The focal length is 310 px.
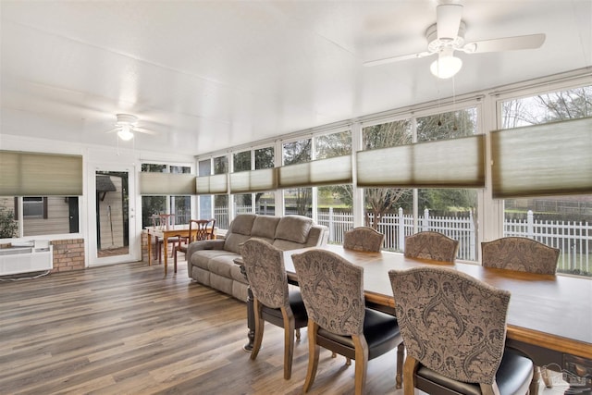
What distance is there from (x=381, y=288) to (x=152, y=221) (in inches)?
260

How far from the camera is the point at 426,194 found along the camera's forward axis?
3805mm

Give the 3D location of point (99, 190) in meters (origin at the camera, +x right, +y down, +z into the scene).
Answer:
(-4.10, -0.15, 6.44)

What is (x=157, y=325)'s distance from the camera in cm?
332

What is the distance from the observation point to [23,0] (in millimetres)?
1717

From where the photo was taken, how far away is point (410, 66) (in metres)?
2.64

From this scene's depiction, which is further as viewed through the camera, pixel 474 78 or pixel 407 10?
pixel 474 78

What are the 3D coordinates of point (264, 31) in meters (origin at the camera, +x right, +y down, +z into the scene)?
(-0.22, -1.12, 2.08)

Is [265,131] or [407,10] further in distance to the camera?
[265,131]

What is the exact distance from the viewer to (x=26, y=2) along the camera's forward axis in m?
1.73

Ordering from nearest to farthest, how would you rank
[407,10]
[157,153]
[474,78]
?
[407,10] < [474,78] < [157,153]

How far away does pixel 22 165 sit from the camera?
17.9 feet

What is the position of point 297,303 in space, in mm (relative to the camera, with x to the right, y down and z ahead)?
(11, 861, 2498)

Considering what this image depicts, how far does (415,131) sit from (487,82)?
3.12ft

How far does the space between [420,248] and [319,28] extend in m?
2.01

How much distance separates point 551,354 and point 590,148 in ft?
7.18

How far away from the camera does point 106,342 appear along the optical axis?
9.54 feet

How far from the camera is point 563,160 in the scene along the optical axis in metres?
2.68

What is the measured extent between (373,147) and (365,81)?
4.70ft

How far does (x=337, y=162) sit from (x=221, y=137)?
7.67 feet

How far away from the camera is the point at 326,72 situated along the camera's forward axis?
2.78 m

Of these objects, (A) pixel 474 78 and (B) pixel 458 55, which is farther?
(A) pixel 474 78

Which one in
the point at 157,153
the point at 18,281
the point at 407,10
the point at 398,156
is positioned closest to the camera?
the point at 407,10
